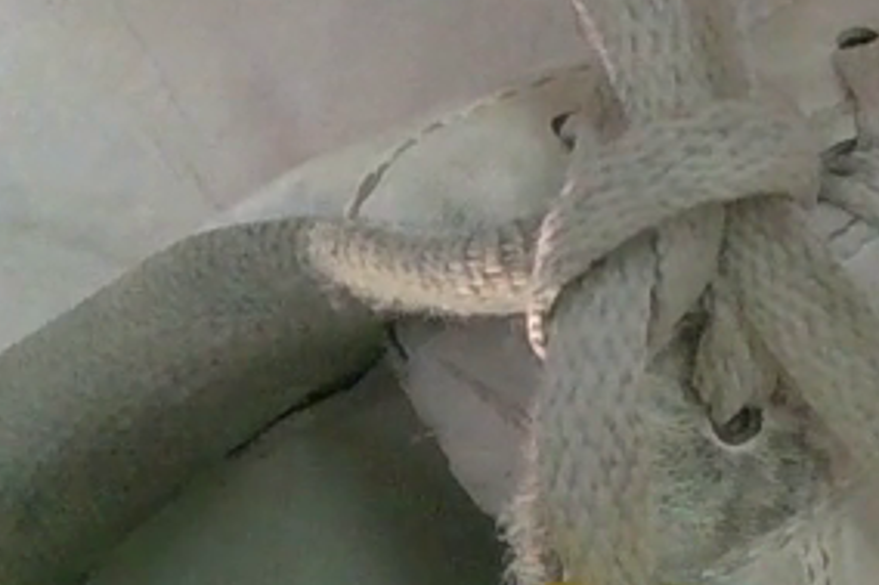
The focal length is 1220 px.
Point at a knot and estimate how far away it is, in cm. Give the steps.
Pixel: (670, 174)
Opposite edges: (534, 260), (817, 182)
Size in the image = sqrt((817 - 534)^2 + (260 - 182)^2) = 294 px
Actual size: about 2.1 cm
Depth = focal length * actual size / size in the image = 1220 * 2.1 / 294 = 8.7 cm
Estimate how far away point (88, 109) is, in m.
0.245
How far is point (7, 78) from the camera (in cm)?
25.3
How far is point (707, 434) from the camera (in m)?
0.090
